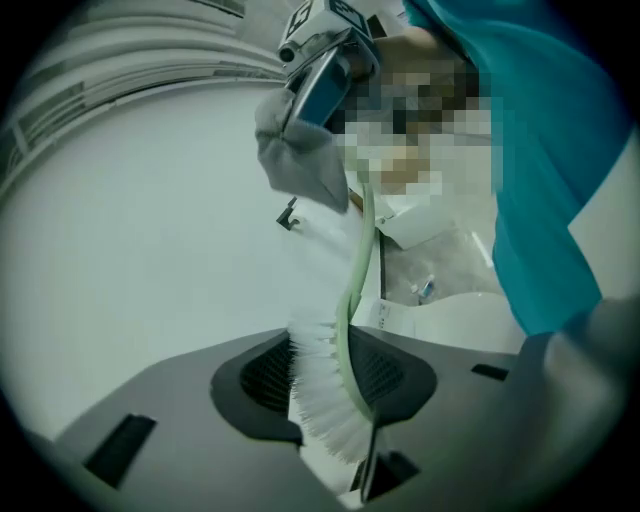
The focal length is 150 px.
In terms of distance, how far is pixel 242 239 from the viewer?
658 mm

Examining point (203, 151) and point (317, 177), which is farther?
point (203, 151)

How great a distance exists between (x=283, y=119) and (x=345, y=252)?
1.050 m

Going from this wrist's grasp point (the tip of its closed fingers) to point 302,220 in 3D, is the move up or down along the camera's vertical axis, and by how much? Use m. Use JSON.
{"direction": "up", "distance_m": 0.235}

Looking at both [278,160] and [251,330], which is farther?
[251,330]

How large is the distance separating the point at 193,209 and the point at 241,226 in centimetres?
23.6

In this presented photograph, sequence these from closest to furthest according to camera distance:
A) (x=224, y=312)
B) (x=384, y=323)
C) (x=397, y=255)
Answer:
(x=224, y=312)
(x=384, y=323)
(x=397, y=255)

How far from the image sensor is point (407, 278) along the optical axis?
4.036 ft

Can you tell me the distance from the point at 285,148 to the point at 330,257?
2.974ft

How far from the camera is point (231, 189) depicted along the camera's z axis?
701 mm

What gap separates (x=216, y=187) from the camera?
0.648 metres

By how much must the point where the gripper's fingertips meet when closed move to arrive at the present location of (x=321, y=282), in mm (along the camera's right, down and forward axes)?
(-7, 109, 754)

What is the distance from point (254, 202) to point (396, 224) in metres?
1.081

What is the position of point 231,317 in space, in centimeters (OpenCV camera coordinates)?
(-34.4, 24.2, 50.8)

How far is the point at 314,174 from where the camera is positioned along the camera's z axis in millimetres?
109

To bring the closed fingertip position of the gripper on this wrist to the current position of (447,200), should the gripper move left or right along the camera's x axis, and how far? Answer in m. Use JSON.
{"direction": "right", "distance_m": 1.004}

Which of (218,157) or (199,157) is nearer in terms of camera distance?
(199,157)

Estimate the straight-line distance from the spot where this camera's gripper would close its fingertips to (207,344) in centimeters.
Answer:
57.7

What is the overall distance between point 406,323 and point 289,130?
829mm

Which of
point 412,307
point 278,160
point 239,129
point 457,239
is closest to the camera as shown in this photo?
point 278,160

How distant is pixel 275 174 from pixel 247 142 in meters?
1.181

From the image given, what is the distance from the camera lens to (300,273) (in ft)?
2.618

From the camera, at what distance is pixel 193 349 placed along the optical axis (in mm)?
378

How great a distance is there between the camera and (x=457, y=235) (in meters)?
1.016

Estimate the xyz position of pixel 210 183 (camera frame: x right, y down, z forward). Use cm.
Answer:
(-56.2, -36.1, 62.9)

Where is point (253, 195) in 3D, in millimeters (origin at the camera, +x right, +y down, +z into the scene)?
(-381, -332, 780)

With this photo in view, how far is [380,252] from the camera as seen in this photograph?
5.054 ft
